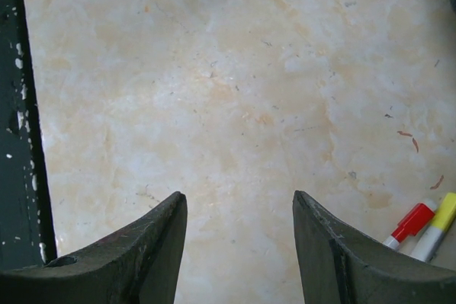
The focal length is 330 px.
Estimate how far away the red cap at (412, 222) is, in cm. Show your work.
Real size ~ 3.3 cm
Edge pixels: (397, 239), (428, 206)
Size in pixels = sqrt((428 - 397)**2 + (239 - 206)**2) = 45 px
Distance = focal length * real size / size in pixels = 330 * 3.3 / 45 = 24.2 cm
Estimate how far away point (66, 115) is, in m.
0.31
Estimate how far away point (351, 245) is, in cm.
8.8
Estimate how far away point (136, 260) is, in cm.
8.1
